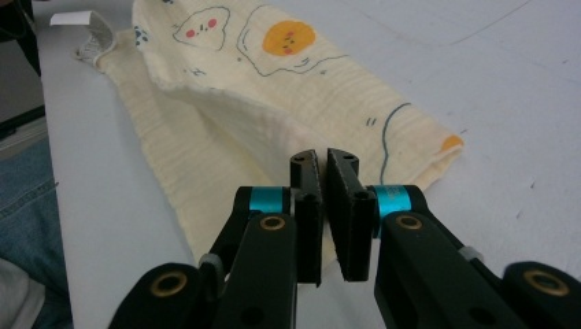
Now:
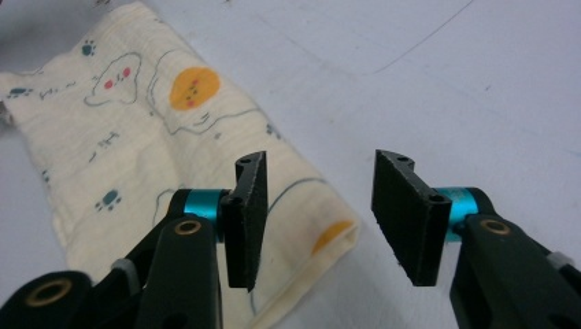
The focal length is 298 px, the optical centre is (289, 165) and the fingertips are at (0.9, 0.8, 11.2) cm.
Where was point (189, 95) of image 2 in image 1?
[286, 44]
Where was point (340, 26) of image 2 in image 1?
[414, 6]
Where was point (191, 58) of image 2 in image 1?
[284, 13]
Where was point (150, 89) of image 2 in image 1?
[241, 38]
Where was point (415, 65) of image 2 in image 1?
[490, 40]
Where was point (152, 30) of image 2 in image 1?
out of view
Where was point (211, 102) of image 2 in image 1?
[310, 49]
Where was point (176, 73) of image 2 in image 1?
[269, 25]
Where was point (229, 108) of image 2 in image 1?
[329, 53]
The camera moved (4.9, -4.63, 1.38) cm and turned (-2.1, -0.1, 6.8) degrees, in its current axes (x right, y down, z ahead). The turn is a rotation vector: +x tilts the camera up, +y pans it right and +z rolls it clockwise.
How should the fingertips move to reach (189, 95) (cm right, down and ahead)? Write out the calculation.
Match in image 1: (286, 44)
Lens distortion: small
With the camera's turn undone = (286, 44) rotated by (2.1, 0.1, -6.8) degrees = (271, 32)
Disparity in x = 271 - 189 = 82 px
Pixels from centre = 271 - 289 = -18 px
Depth = (focal length * move right - pixels from centre * move ahead) / disparity = (298 * 4.9 - (-18) * 1.38) / 82 = (1460.2 - (-24.84)) / 82 = 1485.04 / 82 = 18.1 cm
Right of the camera = (x - centre x) * depth / focal length = (189 - 289) * 18.1 / 298 = -6.1 cm
Down from the camera = (y - centre y) * depth / focal length = (95 - 165) * 18.1 / 298 = -4.3 cm
Offset = (right, down, depth) - fingertips = (-6.1, -4.3, 18.1) - (0.9, 0.8, 11.2) = (-7.0, -5.1, 6.9) cm
Would closing now pinch that exact spot? no
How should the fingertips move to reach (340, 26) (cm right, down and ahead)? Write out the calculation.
Match in image 1: (414, 6)
Lens distortion: small
With the camera's turn undone = (414, 6) rotated by (2.1, 0.1, -6.8) degrees = (397, -23)
Disparity in x = 397 - 340 = 57 px
Pixels from centre = 397 - 289 = 108 px
Depth = (focal length * move right - pixels from centre * move ahead) / disparity = (298 * 4.9 - 108 * 1.38) / 57 = (1460.2 - 149.04) / 57 = 1311.16 / 57 = 23.0 cm
Right of the camera = (x - centre x) * depth / focal length = (340 - 289) * 23.0 / 298 = 3.9 cm
Down from the camera = (y - centre y) * depth / focal length = (26 - 165) * 23.0 / 298 = -10.7 cm
Offset = (right, down, depth) - fingertips = (3.9, -10.7, 23.0) - (0.9, 0.8, 11.2) = (3.0, -11.5, 11.8) cm
Would closing now pinch that exact spot? no
